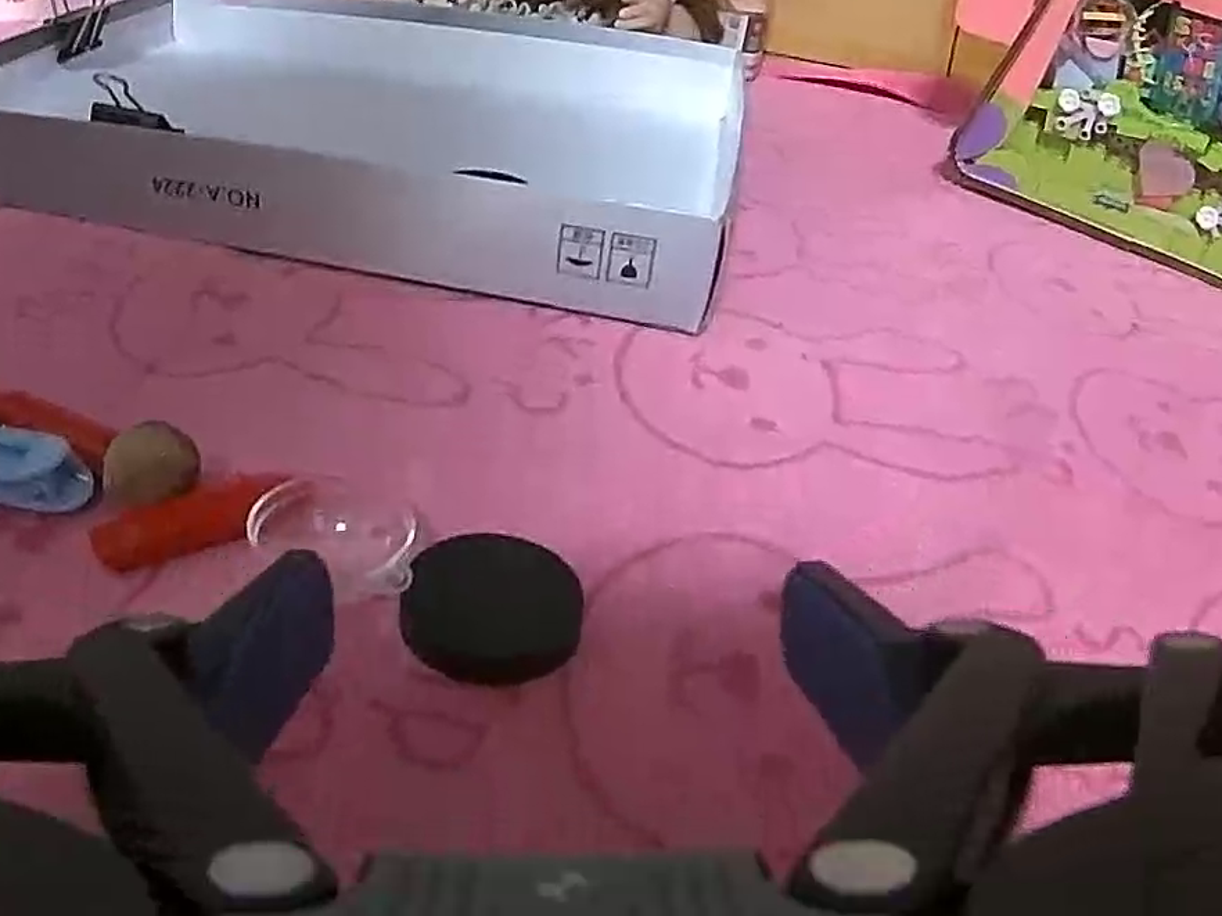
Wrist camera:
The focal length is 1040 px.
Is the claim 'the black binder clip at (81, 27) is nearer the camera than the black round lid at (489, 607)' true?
no
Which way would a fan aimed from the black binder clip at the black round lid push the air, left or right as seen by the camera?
right
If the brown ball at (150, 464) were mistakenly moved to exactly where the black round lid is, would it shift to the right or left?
right
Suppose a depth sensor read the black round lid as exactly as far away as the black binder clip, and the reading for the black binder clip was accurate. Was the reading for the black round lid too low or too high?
too high
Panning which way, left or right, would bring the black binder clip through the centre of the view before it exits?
left
